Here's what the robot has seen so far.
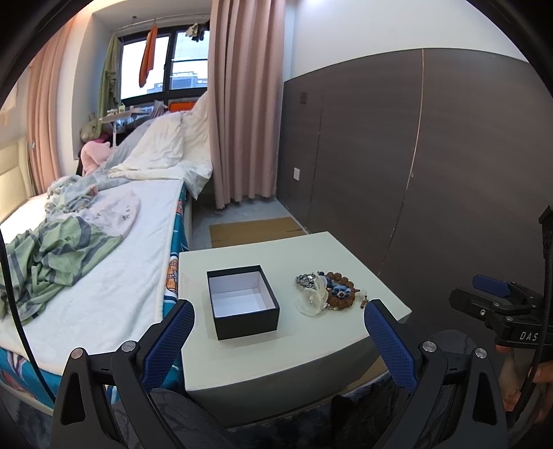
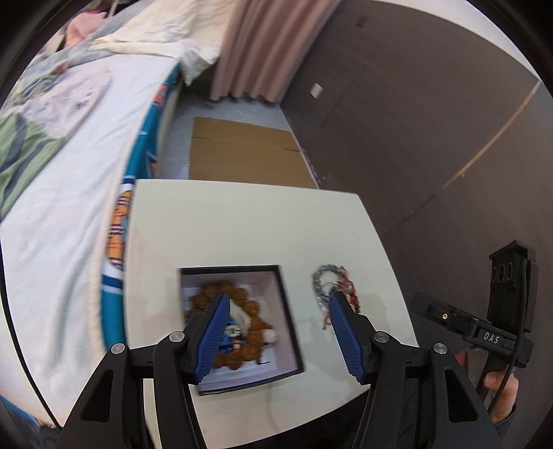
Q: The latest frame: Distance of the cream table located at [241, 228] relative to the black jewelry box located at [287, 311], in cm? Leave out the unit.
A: 14.1
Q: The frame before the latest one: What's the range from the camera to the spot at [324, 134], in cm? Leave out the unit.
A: 119.3
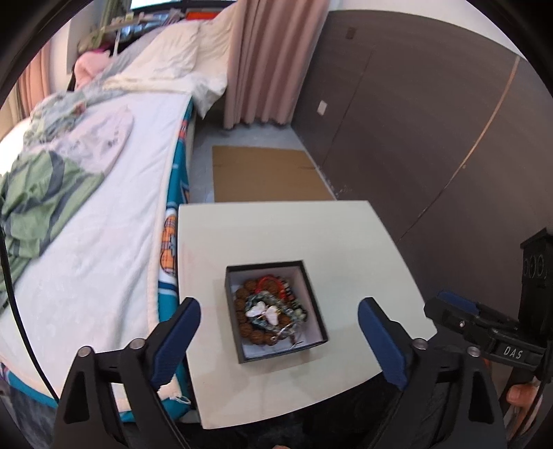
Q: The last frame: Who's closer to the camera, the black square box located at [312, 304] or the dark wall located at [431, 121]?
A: black square box
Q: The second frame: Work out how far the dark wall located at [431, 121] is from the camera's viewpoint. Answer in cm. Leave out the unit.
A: 53.1
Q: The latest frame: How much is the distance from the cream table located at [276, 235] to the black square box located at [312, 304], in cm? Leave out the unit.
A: 15.7
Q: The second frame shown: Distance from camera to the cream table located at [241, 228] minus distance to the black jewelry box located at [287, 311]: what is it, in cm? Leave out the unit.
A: 9.2
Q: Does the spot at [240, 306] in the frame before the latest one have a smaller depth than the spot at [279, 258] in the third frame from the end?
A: Yes
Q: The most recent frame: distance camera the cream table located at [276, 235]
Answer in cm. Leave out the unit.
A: 38.1
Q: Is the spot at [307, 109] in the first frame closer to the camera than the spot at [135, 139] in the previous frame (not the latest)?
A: No
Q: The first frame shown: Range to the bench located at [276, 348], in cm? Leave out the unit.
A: 31.2
